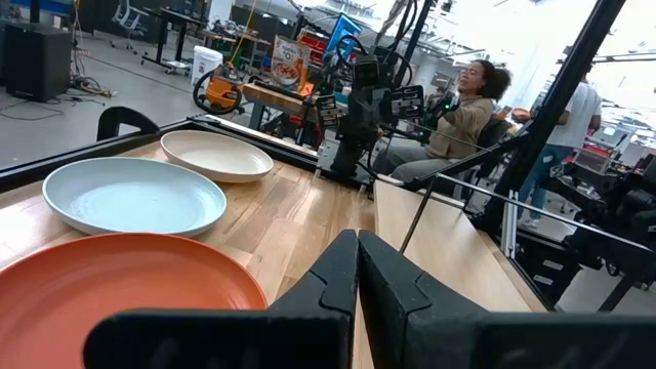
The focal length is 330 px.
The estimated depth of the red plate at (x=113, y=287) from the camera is 0.292 m.
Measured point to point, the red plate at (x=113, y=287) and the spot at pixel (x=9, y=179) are 0.210 m apart.
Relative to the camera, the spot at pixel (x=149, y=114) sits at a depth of 3.304 m.
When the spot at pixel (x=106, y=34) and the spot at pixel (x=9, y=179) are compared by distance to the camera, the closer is the spot at pixel (x=9, y=179).
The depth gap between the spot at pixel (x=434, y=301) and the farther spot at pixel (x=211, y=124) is 0.732 m.
